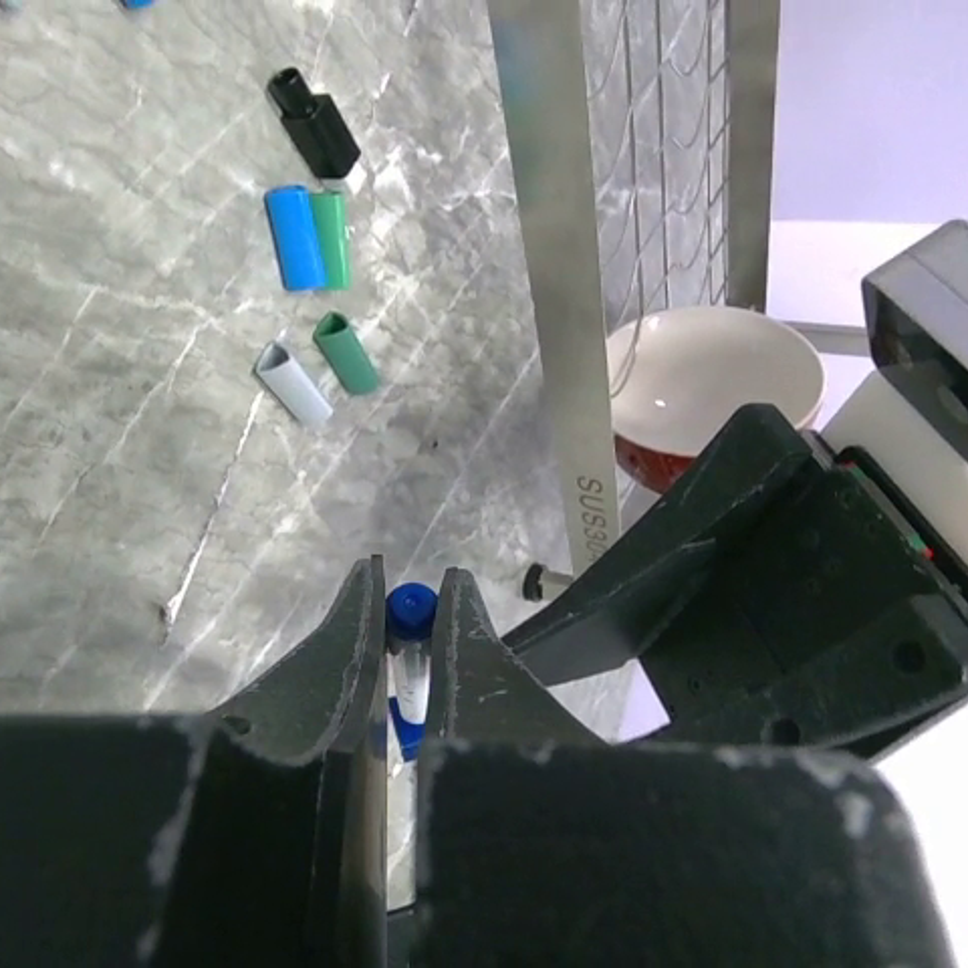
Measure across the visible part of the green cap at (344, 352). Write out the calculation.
Actual span ≈ 3.1 cm
Endpoints: (324, 317), (367, 393)
Apparent span = √((367 − 324)² + (393 − 317)²) = 87 px
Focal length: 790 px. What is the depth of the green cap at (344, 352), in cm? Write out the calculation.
Depth = focal length × actual span ÷ apparent span = 790 × 3.1 ÷ 87 = 28.1 cm
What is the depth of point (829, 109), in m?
0.740
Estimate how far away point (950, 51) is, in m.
0.646
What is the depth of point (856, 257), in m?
0.852
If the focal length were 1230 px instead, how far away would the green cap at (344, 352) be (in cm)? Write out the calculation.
Depth = focal length × actual span ÷ apparent span = 1230 × 3.1 ÷ 87 = 43.8 cm
